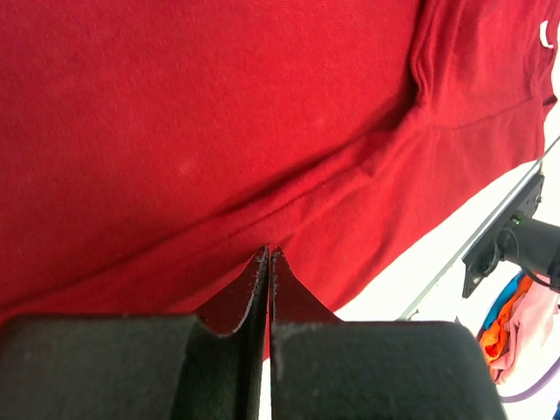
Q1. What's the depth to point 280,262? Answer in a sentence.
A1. It's about 12 cm away.

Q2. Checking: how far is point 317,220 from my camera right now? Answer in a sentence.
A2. The depth is 19 cm.

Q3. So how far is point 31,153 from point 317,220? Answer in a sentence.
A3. The distance is about 13 cm.

